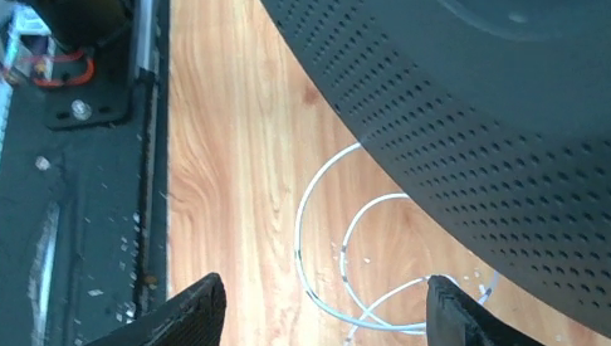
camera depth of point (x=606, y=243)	4in
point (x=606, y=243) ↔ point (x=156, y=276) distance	13in
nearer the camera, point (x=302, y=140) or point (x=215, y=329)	Point (x=215, y=329)
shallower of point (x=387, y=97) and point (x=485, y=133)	Point (x=485, y=133)
